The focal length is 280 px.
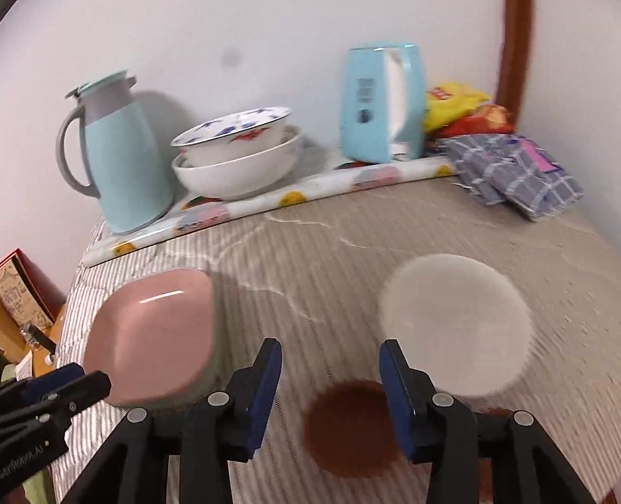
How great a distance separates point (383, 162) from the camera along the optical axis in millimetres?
422

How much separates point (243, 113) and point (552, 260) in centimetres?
53.9

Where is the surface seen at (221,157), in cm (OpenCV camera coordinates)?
(-11.2, -11.9, 32.5)

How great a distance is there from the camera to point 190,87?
386mm

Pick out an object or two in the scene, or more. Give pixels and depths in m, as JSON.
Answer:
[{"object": "white bowl", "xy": [453, 323], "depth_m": 0.199}, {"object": "pink plate", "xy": [155, 337], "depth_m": 0.237}, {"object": "small brown bowl", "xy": [349, 430], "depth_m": 0.158}]

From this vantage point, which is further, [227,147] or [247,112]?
[247,112]

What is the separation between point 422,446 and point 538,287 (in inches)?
12.13

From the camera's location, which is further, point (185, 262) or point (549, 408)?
point (185, 262)

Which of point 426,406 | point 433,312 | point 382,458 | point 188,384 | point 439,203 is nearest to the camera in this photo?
point 426,406

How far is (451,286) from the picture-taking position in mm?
215

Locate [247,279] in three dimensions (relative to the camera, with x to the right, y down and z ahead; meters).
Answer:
(-0.067, 0.028, 0.294)

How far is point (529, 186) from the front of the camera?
1.112ft

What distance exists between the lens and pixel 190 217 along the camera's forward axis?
1.134ft

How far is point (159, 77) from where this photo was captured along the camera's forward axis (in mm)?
351

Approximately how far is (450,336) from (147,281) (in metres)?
0.293

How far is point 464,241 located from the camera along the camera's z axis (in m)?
0.311

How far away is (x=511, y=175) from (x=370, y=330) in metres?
0.332

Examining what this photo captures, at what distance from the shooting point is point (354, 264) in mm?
296
